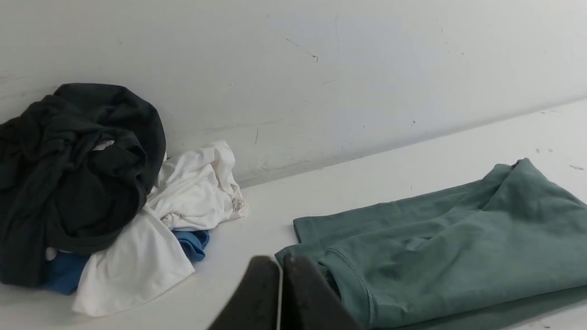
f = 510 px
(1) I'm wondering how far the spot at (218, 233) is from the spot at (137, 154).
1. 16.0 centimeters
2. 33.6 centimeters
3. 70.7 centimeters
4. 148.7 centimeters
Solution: 1
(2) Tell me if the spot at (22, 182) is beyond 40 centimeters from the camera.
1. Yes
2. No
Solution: 1
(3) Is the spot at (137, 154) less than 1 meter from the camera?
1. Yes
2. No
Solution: 1
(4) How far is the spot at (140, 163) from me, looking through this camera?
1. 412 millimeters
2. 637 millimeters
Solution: 2
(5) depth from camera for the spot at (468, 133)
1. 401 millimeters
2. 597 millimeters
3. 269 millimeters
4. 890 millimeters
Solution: 4
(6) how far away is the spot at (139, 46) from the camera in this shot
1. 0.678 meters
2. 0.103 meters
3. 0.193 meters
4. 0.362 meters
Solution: 1
